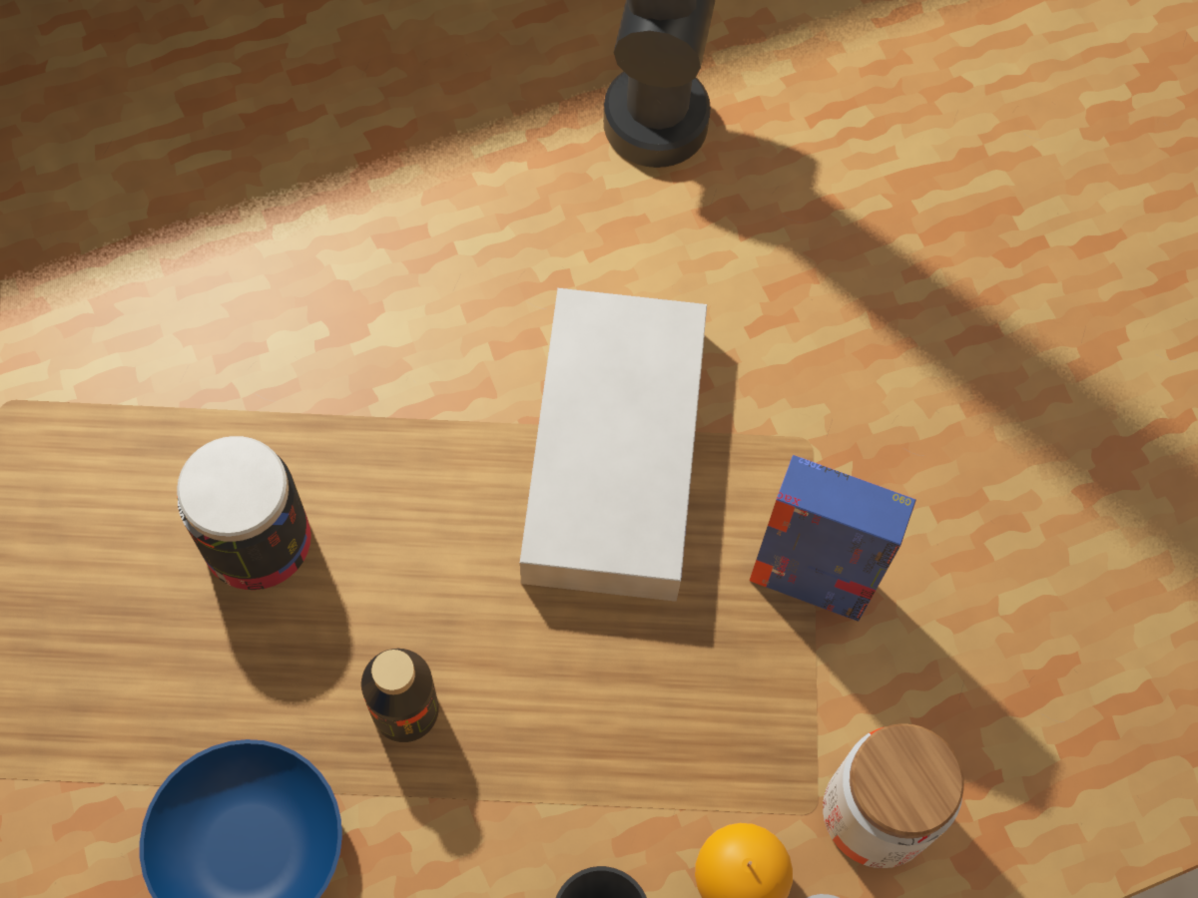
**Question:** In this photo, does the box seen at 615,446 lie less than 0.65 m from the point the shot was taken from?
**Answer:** No

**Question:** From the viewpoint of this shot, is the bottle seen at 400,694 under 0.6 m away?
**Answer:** No

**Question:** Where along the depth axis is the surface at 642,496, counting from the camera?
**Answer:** 1.31 m

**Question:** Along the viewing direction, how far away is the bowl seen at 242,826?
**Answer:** 1.24 m

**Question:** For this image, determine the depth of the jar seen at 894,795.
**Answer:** 1.15 m

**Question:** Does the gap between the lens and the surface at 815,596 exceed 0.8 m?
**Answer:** Yes

